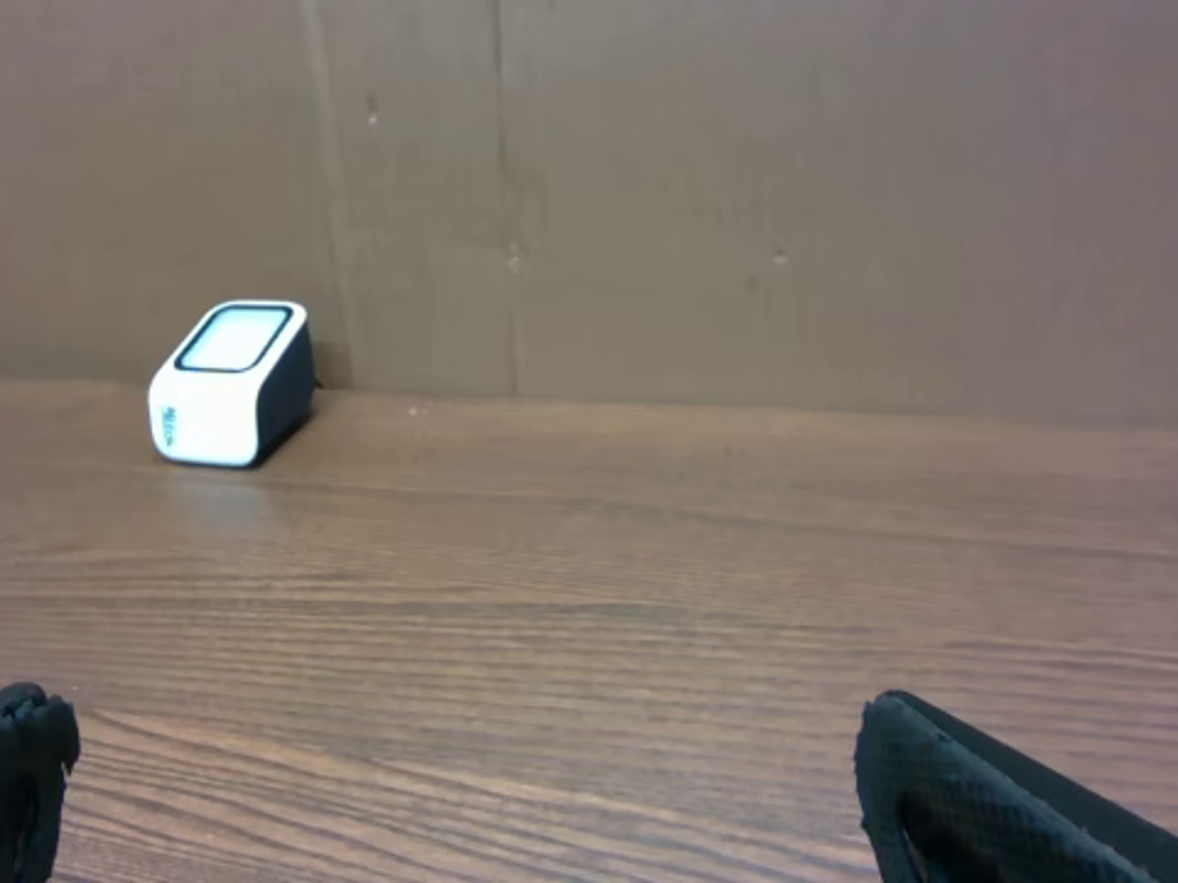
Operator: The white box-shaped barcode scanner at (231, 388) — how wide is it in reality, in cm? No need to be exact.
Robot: It measures about 12 centimetres.
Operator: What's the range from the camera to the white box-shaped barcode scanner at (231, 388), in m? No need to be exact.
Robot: About 0.55 metres from the camera.
